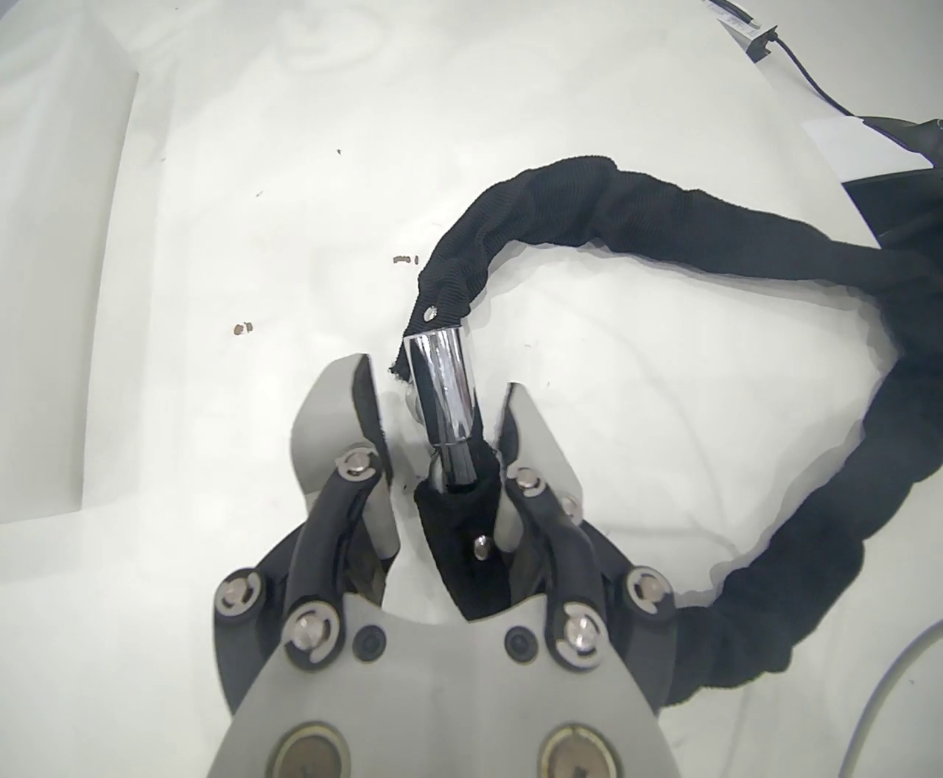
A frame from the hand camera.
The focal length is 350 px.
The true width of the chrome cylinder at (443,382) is 18 mm.
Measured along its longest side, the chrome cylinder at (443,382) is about 48 mm.
